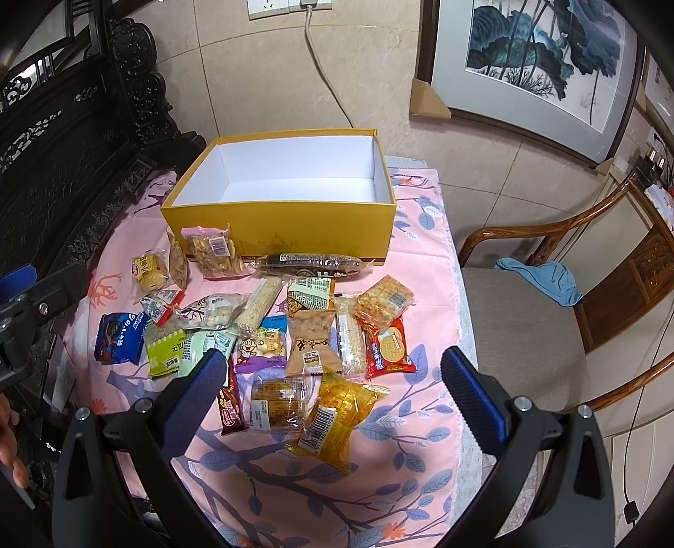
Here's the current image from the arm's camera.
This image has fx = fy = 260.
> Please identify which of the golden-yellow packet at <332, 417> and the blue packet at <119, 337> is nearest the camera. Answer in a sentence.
Weighing the golden-yellow packet at <332, 417> against the blue packet at <119, 337> for camera distance, the nearer is the golden-yellow packet.
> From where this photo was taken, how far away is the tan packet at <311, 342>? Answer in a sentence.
From the viewpoint of this photo, the tan packet at <311, 342> is 28.8 centimeters away.
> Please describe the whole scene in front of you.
A table covered with a pink, leaf-patterned cloth holds an assortment of wrapped snacks in front of an open, empty yellow box with a white interior. Two dark gripper jaws with blue pads reach in from the bottom of the view. Around the table are a dark carved wooden piece of furniture, a wooden chair with a blue cloth on it, and a framed picture against a tiled wall.
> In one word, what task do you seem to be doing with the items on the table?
Packing
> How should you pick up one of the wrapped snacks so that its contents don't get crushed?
Grip it gently by the wrapper's edge.
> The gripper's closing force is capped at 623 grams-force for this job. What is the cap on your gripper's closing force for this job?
The closing force is capped at 623 grams-force.
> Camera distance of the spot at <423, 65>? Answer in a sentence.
The distance between the lens and the spot at <423, 65> is 36.2 centimeters.
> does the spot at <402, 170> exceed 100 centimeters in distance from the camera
No.
